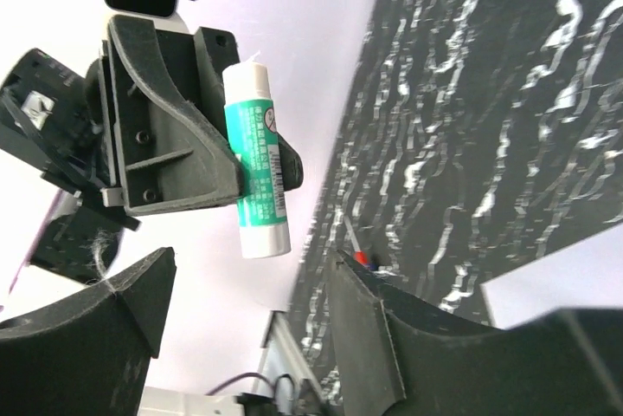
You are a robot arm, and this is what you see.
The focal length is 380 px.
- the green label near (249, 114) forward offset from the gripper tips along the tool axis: 33 mm.
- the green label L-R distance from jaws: Right by 2 mm.
